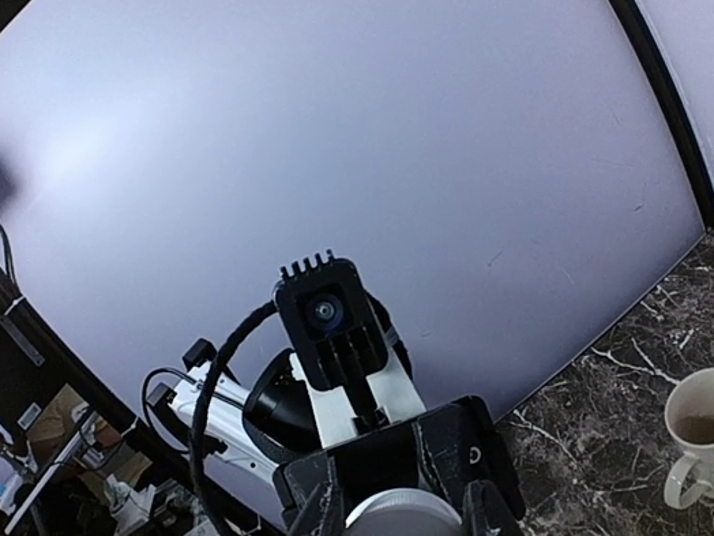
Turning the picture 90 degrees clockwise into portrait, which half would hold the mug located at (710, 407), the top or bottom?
bottom

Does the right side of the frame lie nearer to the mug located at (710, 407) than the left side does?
yes

